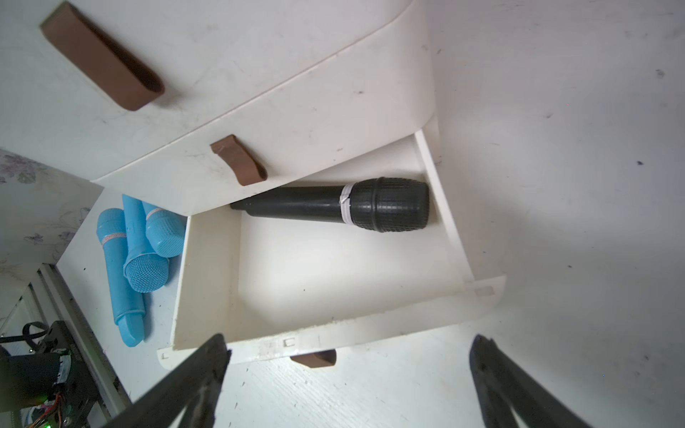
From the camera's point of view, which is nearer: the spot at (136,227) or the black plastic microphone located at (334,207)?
the black plastic microphone located at (334,207)
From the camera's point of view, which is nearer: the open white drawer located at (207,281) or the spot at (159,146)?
the spot at (159,146)
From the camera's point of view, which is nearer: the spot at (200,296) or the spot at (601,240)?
the spot at (601,240)
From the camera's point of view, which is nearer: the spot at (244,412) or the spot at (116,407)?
the spot at (244,412)
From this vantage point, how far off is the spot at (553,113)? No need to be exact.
0.21 metres
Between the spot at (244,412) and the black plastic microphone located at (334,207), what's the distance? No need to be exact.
0.21 metres
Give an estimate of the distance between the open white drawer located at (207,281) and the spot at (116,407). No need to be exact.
0.23 metres
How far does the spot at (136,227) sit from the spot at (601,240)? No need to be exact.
0.53 metres
